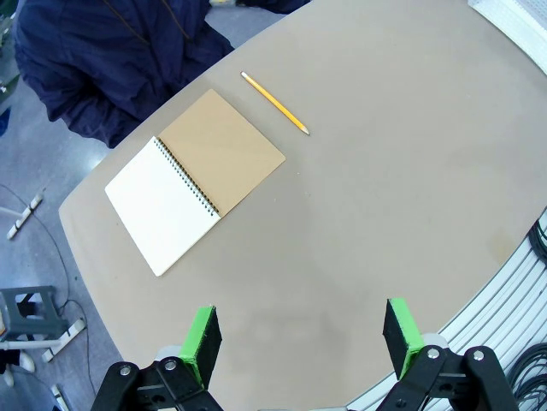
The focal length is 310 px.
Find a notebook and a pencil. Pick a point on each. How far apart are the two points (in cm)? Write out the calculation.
Notebook: pixel (195, 179), depth ≈ 49.3 cm
Pencil: pixel (273, 103), depth ≈ 49.4 cm
Offset across the image ≈ 18.0 cm
Depth offset = 49.4 − 49.3 = 0.1 cm
Total distance = √(offset across the image² + depth offset²) = √(18.0² + 0.1²) = 18.0 cm
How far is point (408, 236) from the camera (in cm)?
41.0
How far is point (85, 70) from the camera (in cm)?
45.4
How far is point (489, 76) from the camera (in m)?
0.433
